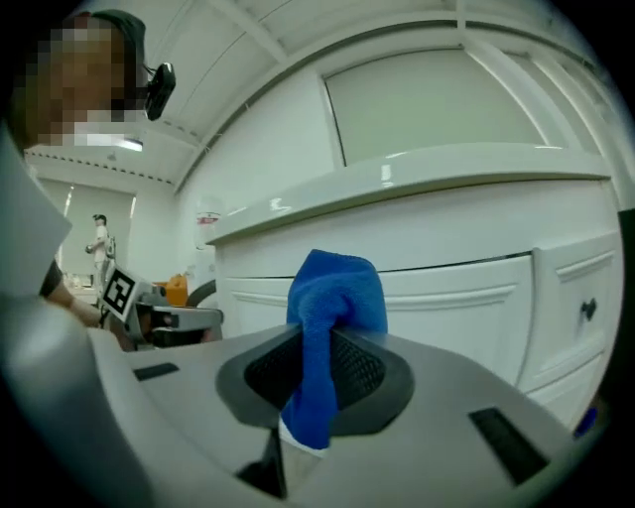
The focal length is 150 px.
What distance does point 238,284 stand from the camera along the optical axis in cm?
30.8

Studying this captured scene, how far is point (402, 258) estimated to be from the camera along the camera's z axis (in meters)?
0.171

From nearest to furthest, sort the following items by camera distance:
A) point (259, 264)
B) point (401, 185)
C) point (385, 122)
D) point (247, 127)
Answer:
point (401, 185) < point (259, 264) < point (385, 122) < point (247, 127)

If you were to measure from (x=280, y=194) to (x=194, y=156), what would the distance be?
3.142m

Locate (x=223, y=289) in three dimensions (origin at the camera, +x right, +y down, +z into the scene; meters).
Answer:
(-0.239, 0.099, 0.338)

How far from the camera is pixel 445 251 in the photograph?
14.7cm

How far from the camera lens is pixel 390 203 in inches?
7.11

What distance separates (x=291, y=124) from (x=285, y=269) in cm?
132.1

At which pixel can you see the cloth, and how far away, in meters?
[334, 299], 0.097 meters

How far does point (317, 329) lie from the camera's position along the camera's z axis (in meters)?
0.094

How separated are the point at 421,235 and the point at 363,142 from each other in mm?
1014

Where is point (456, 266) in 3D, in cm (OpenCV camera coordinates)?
(16.5, 1.9, 13.9)

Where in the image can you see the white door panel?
(456, 299)

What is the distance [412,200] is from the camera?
0.551 feet

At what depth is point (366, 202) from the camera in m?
0.189

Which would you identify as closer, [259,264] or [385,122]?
[259,264]

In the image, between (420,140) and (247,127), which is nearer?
(420,140)

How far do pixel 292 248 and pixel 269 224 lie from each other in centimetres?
5.9

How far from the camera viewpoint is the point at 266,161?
1.088 m
